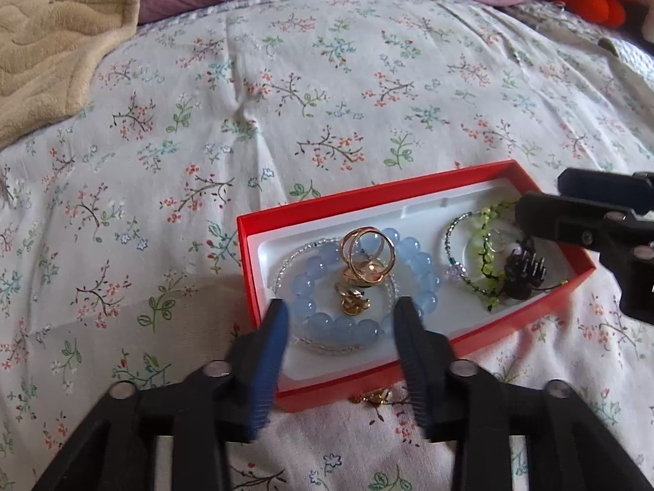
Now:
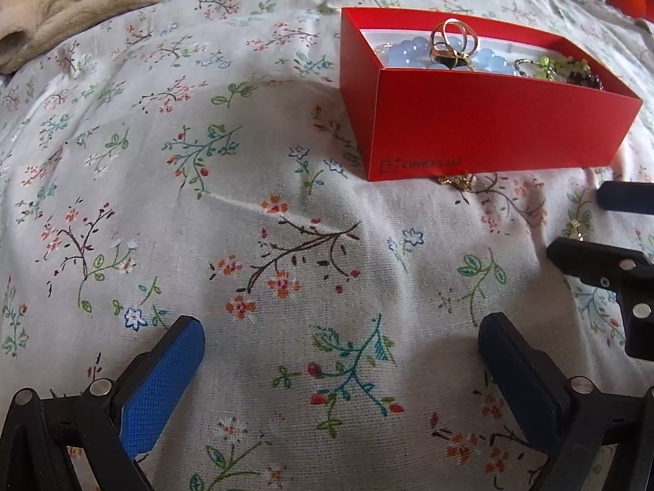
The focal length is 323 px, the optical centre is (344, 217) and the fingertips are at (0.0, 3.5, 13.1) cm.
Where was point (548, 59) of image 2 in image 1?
[490, 209]
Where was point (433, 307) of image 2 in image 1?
out of view
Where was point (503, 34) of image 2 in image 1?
[437, 186]
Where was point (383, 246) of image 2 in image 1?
[306, 483]
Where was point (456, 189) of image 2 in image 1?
[372, 405]
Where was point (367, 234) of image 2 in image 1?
[291, 477]
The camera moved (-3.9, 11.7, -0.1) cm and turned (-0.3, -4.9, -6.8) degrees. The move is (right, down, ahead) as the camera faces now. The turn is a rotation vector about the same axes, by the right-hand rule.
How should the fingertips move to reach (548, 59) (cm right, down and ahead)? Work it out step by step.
Match in image 1: (490, 209)
Lens distortion: too large to triangulate
Depth by eye ≈ 17.7 cm
Right of the camera ≈ 14.7 cm
Down from the camera ≈ -11.4 cm
From the fingertips = (right, down, depth) - fingertips = (14.7, -11.4, 17.7) - (0.0, 3.5, 13.1) = (14.7, -14.9, 4.6) cm
Between the fingers? no
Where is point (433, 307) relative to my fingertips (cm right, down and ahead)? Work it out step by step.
Match in image 1: out of view, so can't triangulate
Depth by eye ≈ 11.4 cm
Right of the camera ≈ 3.3 cm
Down from the camera ≈ 3.3 cm
From the fingertips = (right, down, depth) - fingertips = (3.3, 3.3, 11.4) - (0.0, 3.5, 13.1) = (3.3, -0.2, -1.7) cm
Between the fingers? maybe
